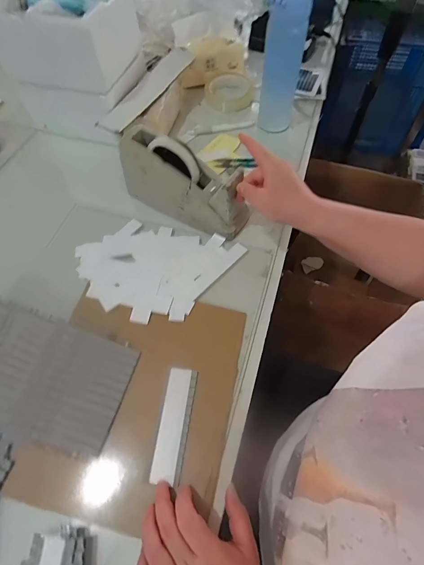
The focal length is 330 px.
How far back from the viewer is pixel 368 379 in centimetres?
28.5

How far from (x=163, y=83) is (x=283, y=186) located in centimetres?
45.8

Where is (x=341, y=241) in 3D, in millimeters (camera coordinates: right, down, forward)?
(160, -50, 407)

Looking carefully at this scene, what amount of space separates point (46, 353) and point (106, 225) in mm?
240

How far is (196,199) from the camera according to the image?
0.501 m

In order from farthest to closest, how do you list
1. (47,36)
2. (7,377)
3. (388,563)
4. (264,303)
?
(47,36), (264,303), (7,377), (388,563)

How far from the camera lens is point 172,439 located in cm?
37.5

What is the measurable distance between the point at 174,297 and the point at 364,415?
0.277 metres

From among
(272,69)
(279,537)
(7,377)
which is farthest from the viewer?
(272,69)

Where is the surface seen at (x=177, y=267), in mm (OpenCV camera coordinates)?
(-52, -23, 492)

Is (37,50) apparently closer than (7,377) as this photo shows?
No

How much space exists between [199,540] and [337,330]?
68.3cm

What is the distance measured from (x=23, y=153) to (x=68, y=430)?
549 millimetres

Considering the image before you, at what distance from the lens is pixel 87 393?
0.386 meters

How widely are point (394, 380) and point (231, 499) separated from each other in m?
0.214

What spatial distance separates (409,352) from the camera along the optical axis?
0.869 feet

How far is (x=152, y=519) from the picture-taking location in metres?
0.321

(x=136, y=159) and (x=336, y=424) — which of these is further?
(x=136, y=159)

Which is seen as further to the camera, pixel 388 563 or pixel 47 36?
pixel 47 36

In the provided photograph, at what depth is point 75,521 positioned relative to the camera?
34.0 centimetres

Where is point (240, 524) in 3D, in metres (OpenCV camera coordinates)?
(0.029, 0.246, 0.334)

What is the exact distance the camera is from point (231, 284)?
48.2 centimetres

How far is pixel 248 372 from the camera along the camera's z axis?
42.7cm
